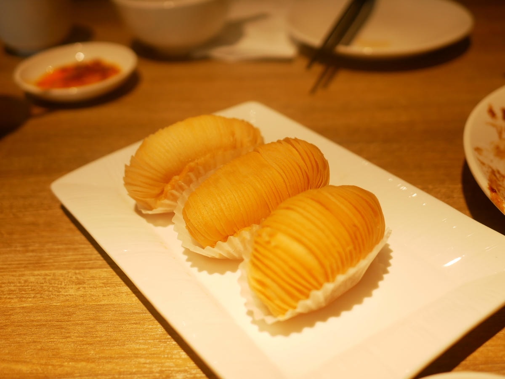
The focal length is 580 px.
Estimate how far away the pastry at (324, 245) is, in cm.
25.7
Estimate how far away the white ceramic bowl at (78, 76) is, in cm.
45.1
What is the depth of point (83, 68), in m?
0.440
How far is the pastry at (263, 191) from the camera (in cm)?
28.9
